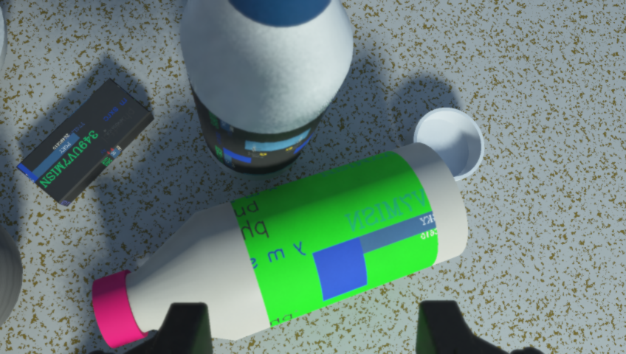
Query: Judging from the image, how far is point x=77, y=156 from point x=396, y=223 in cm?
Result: 15.4 cm.
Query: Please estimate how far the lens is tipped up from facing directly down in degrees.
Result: 14 deg.
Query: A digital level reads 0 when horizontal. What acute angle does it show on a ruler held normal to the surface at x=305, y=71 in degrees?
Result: 25 deg.
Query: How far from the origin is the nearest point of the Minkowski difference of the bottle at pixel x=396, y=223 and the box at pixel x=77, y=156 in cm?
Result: 4.5 cm.
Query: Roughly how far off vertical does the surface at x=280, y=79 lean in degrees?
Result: 25 deg.
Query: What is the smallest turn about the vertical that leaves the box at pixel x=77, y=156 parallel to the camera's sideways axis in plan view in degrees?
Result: 51 deg.
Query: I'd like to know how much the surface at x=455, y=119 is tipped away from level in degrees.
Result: 88 deg.
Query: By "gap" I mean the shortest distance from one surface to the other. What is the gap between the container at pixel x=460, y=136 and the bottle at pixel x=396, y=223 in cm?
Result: 0.6 cm.
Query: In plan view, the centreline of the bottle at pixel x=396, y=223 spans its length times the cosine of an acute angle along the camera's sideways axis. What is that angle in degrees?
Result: 19 deg.
